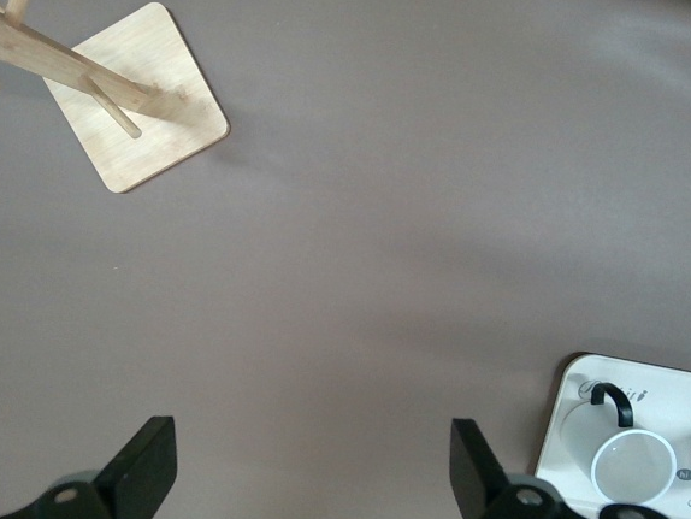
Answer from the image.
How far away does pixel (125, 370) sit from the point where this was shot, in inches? 22.9
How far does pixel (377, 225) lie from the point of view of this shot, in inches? 22.1
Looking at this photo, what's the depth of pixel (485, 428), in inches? 23.5
